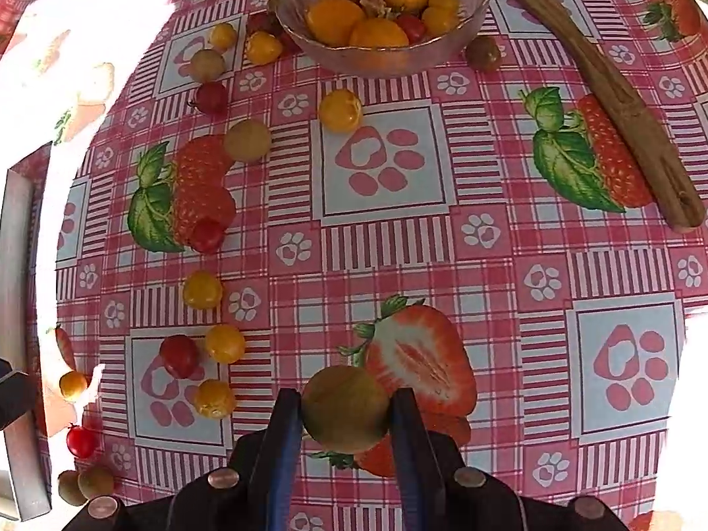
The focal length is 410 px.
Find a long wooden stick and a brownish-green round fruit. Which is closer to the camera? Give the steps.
Long wooden stick: pixel (674, 190), depth ≈ 16.5 cm
Brownish-green round fruit: pixel (344, 402), depth ≈ 10.8 cm
Compare the depths: 10.8 < 16.5
Closer to the camera: brownish-green round fruit
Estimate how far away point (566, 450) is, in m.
0.171
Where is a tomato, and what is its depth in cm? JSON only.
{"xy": [180, 354], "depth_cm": 20.4}
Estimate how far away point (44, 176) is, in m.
0.278
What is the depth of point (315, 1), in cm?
20.9
